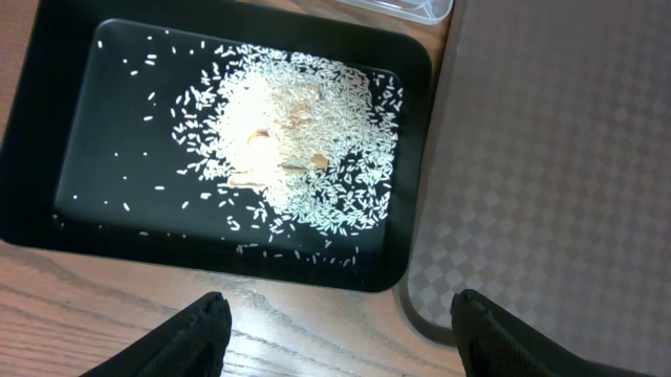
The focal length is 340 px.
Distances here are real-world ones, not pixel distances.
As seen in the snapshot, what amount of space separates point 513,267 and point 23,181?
1.200 feet

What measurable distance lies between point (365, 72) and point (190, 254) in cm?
20.0

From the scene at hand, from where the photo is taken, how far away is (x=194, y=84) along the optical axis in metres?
0.266

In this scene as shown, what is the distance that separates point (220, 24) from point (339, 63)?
97 millimetres

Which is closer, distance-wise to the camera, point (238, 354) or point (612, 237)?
point (238, 354)

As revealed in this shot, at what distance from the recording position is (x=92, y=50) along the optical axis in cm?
26.0

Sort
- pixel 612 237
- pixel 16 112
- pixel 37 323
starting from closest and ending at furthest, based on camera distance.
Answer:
pixel 16 112, pixel 37 323, pixel 612 237

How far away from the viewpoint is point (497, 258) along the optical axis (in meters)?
0.279

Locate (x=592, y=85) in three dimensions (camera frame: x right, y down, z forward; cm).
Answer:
(23.0, -9.4, 30.4)

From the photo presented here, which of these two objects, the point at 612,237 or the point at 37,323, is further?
the point at 612,237

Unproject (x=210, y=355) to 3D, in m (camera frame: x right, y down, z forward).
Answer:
(-0.032, 0.042, 0.085)

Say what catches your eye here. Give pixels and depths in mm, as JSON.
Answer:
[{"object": "black tray", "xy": [63, 189], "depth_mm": 249}, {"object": "large dark brown serving tray", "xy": [555, 157], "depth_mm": 293}]

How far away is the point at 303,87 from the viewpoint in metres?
0.272

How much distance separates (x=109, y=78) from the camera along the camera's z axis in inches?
10.24

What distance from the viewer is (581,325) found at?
0.921 feet

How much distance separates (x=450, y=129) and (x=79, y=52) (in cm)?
29.6

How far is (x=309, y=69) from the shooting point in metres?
0.278

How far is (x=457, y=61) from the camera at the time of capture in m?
0.292
